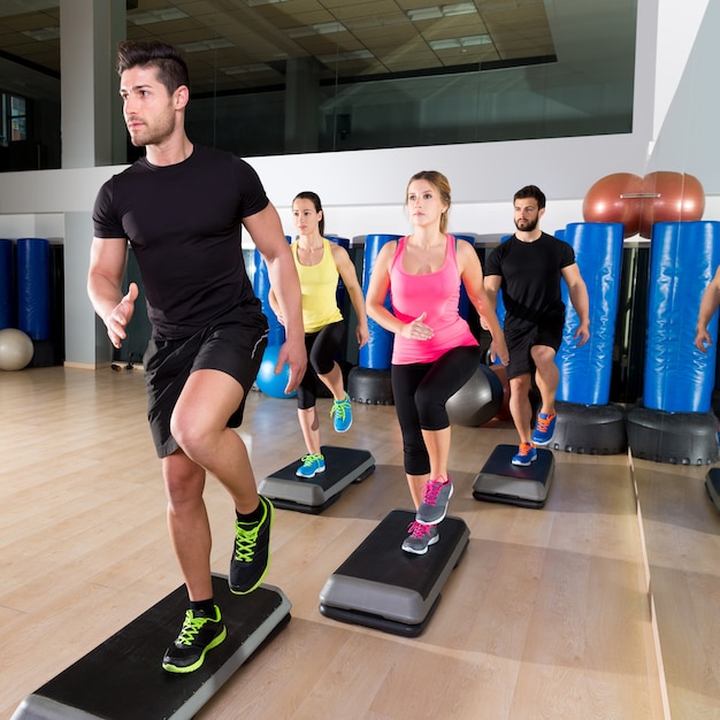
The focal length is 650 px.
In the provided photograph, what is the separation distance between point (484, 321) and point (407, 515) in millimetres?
929

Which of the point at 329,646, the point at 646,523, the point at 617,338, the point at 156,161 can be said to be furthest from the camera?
the point at 617,338

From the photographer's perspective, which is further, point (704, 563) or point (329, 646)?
point (329, 646)

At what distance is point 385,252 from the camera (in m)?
2.79

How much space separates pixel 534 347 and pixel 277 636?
2.30m

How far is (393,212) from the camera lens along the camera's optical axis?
22.7 ft

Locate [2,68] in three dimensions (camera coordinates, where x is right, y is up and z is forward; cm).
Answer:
(-557, 454, 1010)

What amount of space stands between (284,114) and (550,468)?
556 centimetres

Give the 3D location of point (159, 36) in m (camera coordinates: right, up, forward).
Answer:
(-2.78, 4.49, 8.99)

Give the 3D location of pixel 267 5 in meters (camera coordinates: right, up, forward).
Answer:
(-1.13, 4.31, 7.88)

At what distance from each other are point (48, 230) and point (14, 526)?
6.54 metres

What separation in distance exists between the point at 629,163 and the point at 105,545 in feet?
17.1

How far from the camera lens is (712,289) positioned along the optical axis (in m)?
1.26

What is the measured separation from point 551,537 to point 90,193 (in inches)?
275

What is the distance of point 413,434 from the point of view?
8.69ft

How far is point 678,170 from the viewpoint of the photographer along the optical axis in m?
2.17

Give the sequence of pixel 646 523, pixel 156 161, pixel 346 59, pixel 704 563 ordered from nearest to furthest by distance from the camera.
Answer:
pixel 704 563
pixel 156 161
pixel 646 523
pixel 346 59

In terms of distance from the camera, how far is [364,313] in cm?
349

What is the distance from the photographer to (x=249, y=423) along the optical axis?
5434mm

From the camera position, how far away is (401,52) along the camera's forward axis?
7250 millimetres

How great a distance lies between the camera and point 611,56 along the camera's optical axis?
612cm

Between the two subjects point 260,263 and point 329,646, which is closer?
point 329,646

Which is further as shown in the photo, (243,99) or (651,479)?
(243,99)
